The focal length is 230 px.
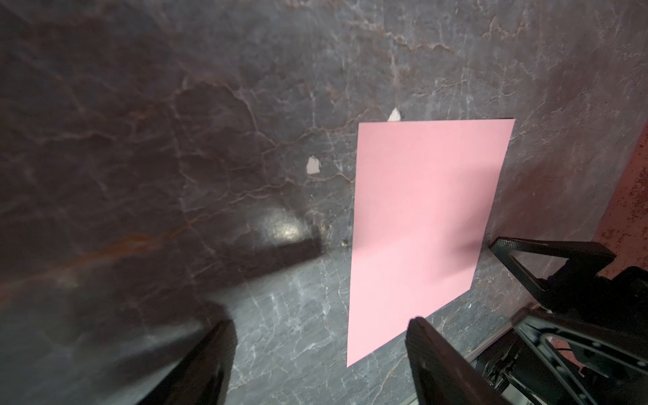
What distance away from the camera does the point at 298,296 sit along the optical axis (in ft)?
0.38

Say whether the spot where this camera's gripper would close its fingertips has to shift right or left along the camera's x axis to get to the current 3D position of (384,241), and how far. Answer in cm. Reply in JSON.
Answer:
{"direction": "right", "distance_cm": 3.8}

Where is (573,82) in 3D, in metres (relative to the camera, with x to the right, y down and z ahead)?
(0.226, -0.099, 0.203)

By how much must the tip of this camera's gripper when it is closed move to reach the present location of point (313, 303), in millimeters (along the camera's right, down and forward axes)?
(-4, 1, 26)

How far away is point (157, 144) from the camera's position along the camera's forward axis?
0.07 metres

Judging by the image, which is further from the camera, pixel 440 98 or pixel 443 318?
pixel 443 318

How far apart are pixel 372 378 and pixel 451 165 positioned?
0.520 feet

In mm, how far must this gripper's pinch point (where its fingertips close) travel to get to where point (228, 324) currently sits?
38

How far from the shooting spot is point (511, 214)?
21.8cm

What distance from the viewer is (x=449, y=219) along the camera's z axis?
0.17m

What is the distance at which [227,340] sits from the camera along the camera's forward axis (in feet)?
0.29

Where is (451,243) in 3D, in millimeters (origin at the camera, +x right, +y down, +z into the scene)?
(101, 31, 177)

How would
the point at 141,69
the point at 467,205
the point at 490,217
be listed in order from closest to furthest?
the point at 141,69, the point at 467,205, the point at 490,217

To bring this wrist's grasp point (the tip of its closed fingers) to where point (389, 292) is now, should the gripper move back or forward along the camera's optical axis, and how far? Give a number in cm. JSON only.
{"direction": "forward", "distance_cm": 5.8}

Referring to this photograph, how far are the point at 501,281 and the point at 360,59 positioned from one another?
0.29m

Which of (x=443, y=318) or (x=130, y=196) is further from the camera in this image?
(x=443, y=318)

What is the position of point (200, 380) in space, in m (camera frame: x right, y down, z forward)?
(-0.038, 0.052, 0.071)

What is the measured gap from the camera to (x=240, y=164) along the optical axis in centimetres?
8.3

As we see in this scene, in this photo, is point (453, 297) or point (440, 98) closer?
point (440, 98)

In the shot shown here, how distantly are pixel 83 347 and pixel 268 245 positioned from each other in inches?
2.59

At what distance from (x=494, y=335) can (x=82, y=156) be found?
1.401 feet

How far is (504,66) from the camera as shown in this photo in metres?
0.14

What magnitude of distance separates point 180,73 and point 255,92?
0.073 ft

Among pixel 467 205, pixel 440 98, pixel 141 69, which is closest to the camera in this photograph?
pixel 141 69

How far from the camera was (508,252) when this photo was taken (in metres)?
0.21

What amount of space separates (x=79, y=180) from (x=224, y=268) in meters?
0.05

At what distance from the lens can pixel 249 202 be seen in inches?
3.48
